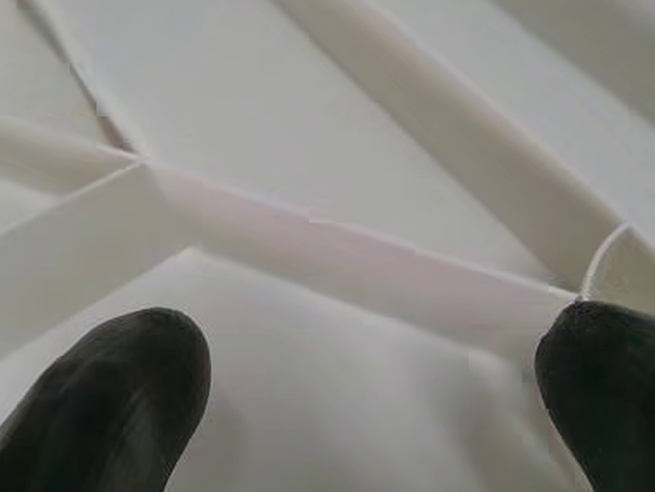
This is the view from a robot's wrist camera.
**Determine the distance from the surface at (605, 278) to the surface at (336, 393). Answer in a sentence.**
The actual distance between the surface at (605, 278) and the surface at (336, 393) is close to 54mm.

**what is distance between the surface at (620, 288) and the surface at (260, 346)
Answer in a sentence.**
The distance of the surface at (620, 288) from the surface at (260, 346) is about 67mm.

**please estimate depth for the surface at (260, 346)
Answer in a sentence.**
The range from the camera to the surface at (260, 346) is 126mm.

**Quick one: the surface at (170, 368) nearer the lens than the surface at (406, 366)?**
Yes.

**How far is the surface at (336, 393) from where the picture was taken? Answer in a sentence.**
Seen from the camera, the surface at (336, 393) lies at a depth of 120mm.

